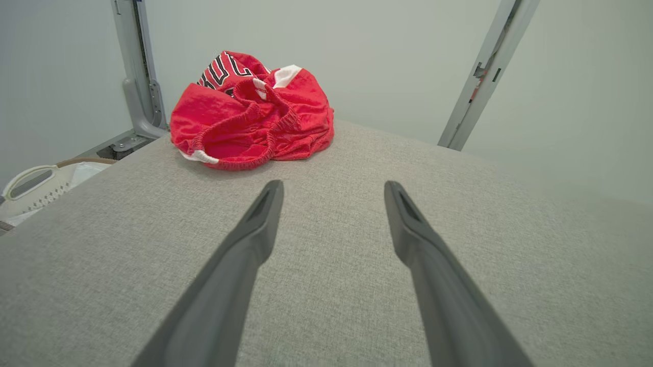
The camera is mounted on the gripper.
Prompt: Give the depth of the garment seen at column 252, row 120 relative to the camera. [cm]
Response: 30.8

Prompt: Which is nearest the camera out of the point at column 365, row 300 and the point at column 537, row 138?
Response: point at column 365, row 300

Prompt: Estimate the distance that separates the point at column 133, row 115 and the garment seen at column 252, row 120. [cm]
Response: 74.6

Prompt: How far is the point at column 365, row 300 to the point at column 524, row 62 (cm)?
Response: 73.6

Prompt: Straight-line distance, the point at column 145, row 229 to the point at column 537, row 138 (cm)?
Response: 91.7

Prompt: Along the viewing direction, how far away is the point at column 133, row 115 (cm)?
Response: 79.9

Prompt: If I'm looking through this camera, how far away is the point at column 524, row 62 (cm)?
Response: 61.0

